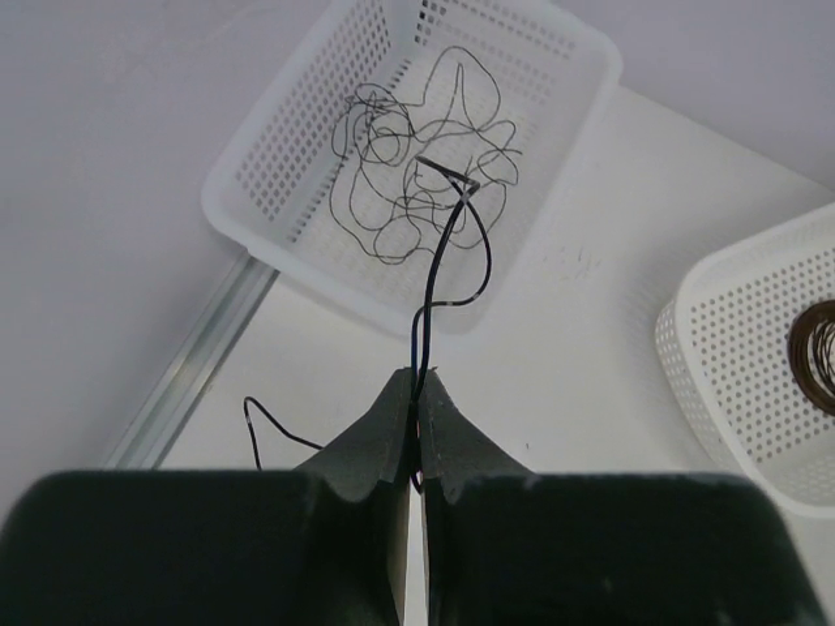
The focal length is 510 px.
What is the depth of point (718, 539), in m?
0.031
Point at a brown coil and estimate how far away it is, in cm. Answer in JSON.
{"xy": [813, 329], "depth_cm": 53.6}
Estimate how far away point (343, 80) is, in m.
0.519
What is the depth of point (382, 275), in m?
0.515
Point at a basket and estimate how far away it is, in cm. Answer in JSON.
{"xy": [555, 68], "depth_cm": 52.8}
